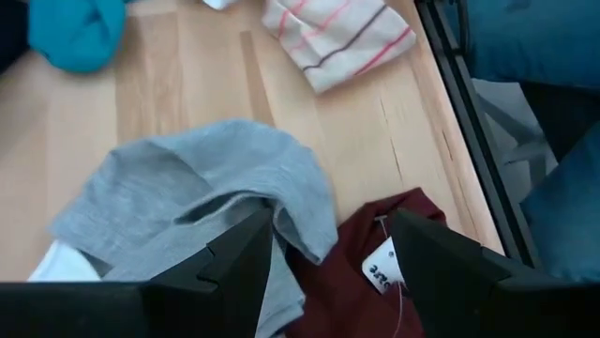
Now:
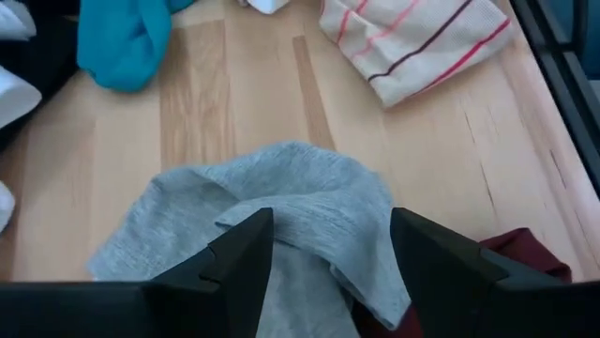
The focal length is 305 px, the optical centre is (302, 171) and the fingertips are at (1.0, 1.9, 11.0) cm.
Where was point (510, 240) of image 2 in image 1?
[407, 196]
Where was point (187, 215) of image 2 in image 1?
[144, 183]
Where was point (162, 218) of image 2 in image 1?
[120, 186]
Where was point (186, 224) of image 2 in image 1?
[143, 192]
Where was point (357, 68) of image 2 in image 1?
[294, 60]
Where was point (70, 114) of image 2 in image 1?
[23, 92]
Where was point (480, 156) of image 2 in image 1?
[391, 134]
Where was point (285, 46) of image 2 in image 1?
[233, 39]
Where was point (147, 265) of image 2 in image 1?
[106, 226]
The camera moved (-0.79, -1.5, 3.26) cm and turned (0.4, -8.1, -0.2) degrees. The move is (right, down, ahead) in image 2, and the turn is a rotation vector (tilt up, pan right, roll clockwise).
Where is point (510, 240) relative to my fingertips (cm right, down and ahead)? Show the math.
In image 1: (407, 196)
Lens distortion: small
With the camera's turn undone = (407, 196) rotated by (-0.4, 8.1, 0.2) degrees = (458, 200)
Disparity in x = 458 - 510 = -52 px
Pixels from centre = 458 - 302 = 156 px
Depth = (focal length · move right - pixels from centre · move ahead) / disparity = (305 · (-0.79) - 156 · 3.26) / (-52) = (-240.95 - 508.56) / (-52) = -749.51 / (-52) = 14.4 cm
Right of the camera ≈ 10.0 cm
Down from the camera ≈ 3.3 cm
Offset = (right, down, depth) - fingertips = (10.0, 3.3, 14.4) - (1.0, 1.9, 11.0) = (9.0, 1.4, 3.4) cm
Between the fingers? no
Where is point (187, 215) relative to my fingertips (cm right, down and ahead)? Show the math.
In image 1: (144, 183)
Lens distortion: small
With the camera's turn undone = (144, 183) rotated by (-0.4, 8.1, 0.2) degrees = (195, 184)
Disparity in y = 184 - 215 = -31 px
Pixels from centre = 184 - 171 = 13 px
Depth = (focal length · move down - pixels from centre · move ahead) / disparity = (305 · (-1.5) - 13 · 3.26) / (-31) = (-457.5 - 42.38) / (-31) = -499.88 / (-31) = 16.1 cm
Right of the camera = (x - centre x) · depth / focal length = (187 - 302) · 16.1 / 305 = -6.1 cm
Down from the camera = (y - centre y) · depth / focal length = (215 - 171) · 16.1 / 305 = 2.3 cm
Offset = (right, down, depth) - fingertips = (-6.1, 2.3, 16.1) - (1.0, 1.9, 11.0) = (-7.1, 0.4, 5.1) cm
Between the fingers? no
